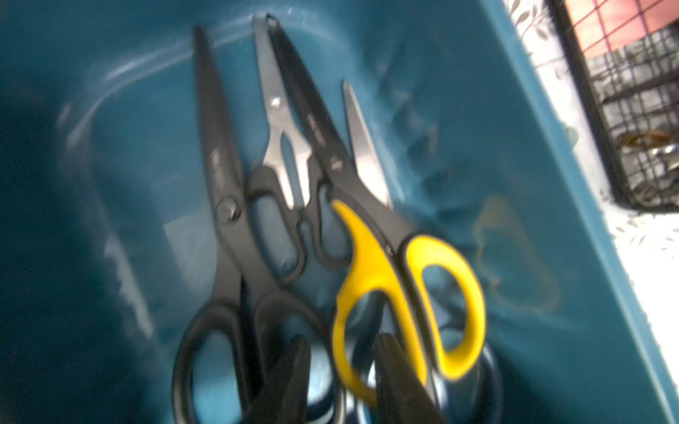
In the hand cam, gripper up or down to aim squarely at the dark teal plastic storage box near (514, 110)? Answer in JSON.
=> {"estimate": "up"}
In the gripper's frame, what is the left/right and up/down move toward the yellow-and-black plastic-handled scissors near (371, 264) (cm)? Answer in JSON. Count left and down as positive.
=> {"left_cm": -1.2, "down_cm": -3.4}
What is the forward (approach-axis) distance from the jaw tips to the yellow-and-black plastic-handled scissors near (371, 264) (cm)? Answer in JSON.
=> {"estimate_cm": 0.6}
